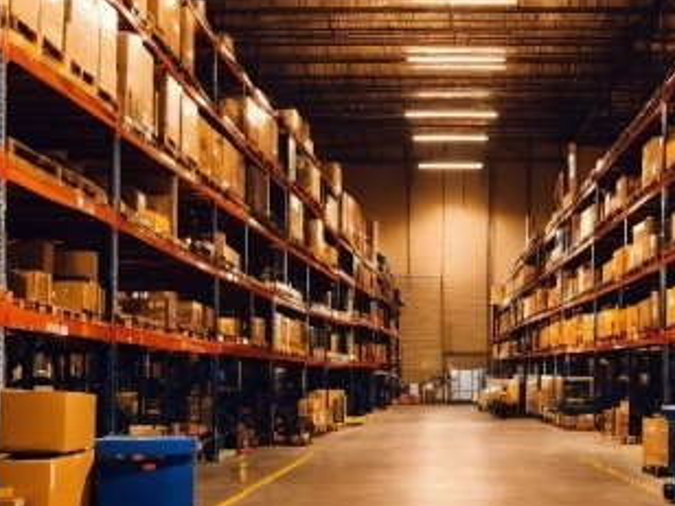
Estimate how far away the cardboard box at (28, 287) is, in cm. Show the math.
Endpoints: (8, 286), (53, 286)
Real size ~ 33.6 cm
Size in pixels = 53 - 8 = 45 px
Focal length ~ 1360 px
Depth = focal length * real size / size in pixels = 1360 * 33.6 / 45 = 1015.5 cm
